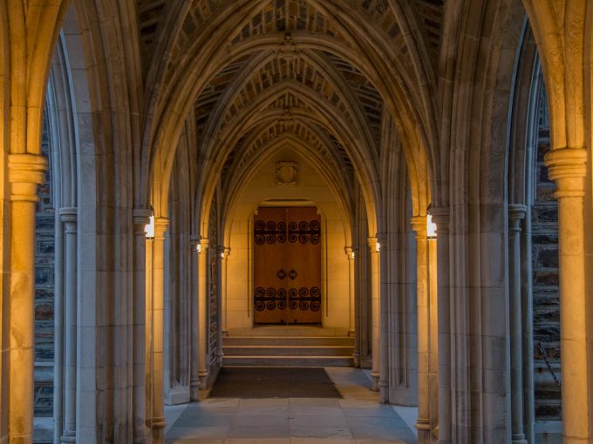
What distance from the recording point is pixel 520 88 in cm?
745

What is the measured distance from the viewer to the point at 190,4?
8.57 metres

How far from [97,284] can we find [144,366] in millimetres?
1214

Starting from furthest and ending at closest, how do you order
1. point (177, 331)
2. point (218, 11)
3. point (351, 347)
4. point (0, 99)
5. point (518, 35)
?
point (351, 347) > point (177, 331) > point (218, 11) > point (518, 35) > point (0, 99)

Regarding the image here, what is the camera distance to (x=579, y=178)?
14.7ft

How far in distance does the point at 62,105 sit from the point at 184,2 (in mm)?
1820

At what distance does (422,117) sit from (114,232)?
3.48 m

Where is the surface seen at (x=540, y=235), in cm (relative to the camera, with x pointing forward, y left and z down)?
(856, -256, 14)

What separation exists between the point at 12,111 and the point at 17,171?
0.37m

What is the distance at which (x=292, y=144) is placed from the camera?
19.6 m

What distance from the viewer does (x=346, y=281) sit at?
22.5 meters

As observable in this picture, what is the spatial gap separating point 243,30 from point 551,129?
760cm

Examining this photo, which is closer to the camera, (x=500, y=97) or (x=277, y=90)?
(x=500, y=97)

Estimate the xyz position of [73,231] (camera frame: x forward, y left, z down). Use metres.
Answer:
(7.66, 2.08, 0.09)

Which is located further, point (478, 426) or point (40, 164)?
point (478, 426)

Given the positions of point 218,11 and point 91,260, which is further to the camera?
point 218,11

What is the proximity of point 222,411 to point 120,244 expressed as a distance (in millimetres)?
5237

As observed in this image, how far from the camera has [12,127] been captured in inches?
189

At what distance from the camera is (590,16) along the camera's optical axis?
14.7 ft

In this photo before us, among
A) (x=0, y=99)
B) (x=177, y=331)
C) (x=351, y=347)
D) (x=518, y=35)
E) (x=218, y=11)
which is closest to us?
(x=0, y=99)

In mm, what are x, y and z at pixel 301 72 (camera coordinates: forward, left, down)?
(14930, -88, -2733)

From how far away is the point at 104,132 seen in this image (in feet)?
25.4

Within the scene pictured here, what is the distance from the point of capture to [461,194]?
7.59 m
